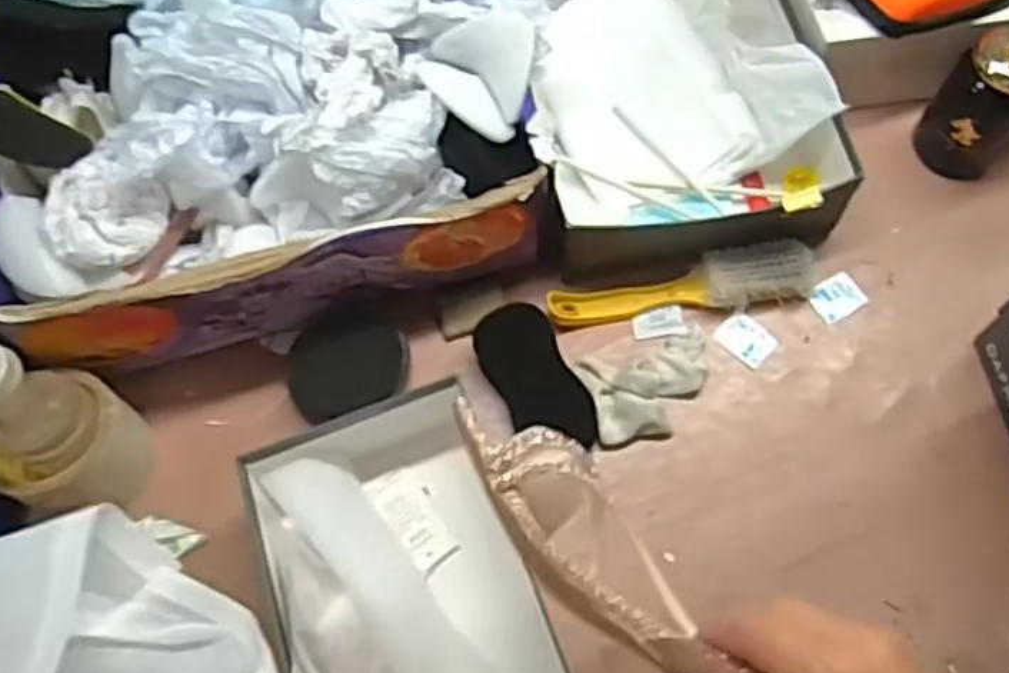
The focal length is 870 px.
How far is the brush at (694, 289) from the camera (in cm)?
73.5
